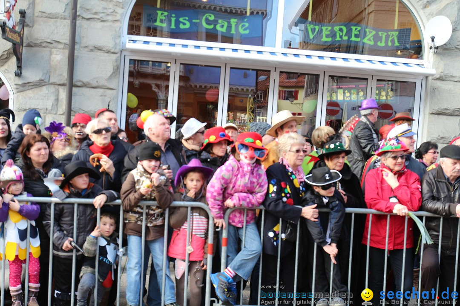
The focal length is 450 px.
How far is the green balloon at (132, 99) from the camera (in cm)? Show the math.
Edge pixels: (131, 93), (131, 108)
Physical size ≈ 25.8 cm
Apparent size = 108 - 93 = 15 px
Distance = focal length * physical size / apparent size = 450 * 25.8 / 15 = 774.0 cm
